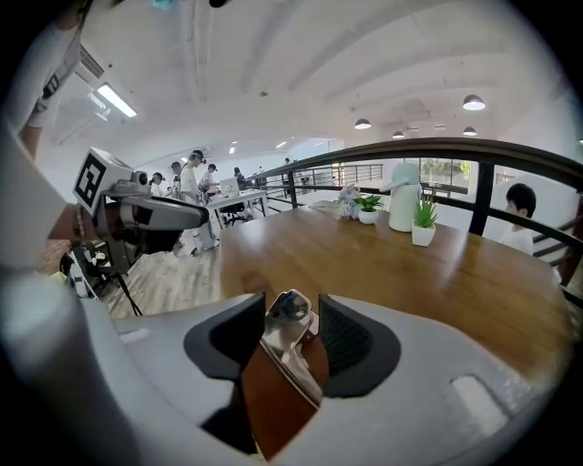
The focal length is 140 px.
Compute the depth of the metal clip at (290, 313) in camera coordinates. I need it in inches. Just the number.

6

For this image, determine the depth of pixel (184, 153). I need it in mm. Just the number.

2906

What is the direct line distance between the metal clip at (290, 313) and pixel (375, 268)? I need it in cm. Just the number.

18

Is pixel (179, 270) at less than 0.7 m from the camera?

no

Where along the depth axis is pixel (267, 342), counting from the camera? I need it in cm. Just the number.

13

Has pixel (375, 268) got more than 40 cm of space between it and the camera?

no

